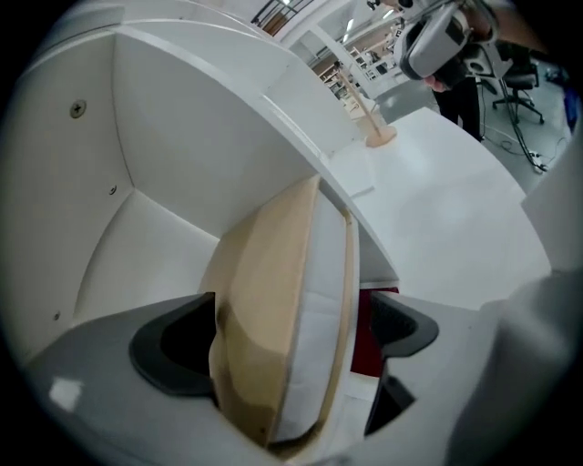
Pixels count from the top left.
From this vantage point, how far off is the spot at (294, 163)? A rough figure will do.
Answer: 9cm
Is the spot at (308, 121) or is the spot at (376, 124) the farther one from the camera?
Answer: the spot at (308, 121)
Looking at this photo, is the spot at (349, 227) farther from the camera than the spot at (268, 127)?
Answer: yep
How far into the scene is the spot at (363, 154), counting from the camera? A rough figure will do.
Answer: 51cm
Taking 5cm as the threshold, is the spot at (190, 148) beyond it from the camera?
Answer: yep
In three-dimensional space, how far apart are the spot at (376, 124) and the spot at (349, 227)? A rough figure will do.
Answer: 67cm
